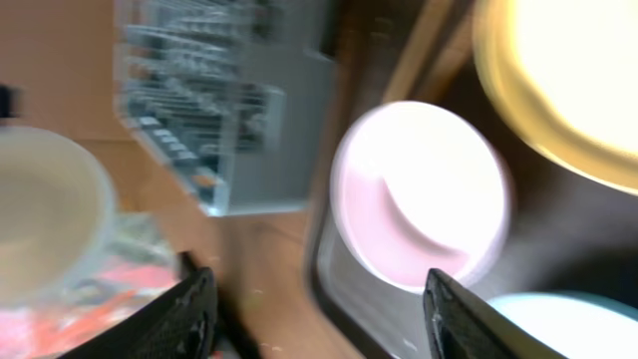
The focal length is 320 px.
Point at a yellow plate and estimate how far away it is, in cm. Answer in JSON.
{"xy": [608, 166], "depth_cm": 15.9}
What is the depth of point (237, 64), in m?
0.260
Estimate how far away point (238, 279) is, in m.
0.496
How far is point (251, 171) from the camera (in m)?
0.302
